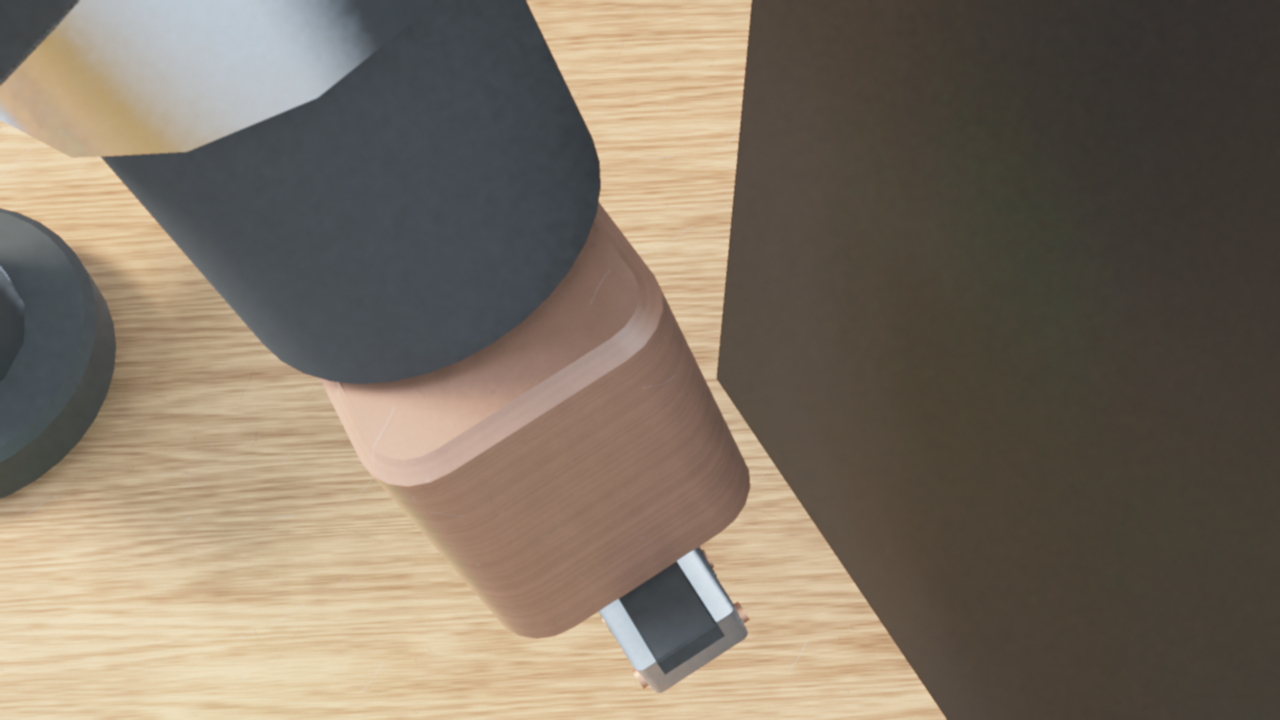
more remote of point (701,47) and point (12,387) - Point (701,47).
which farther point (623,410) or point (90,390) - Point (90,390).
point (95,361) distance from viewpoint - 656 millimeters.
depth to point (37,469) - 650 millimeters.
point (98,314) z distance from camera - 663 millimeters.
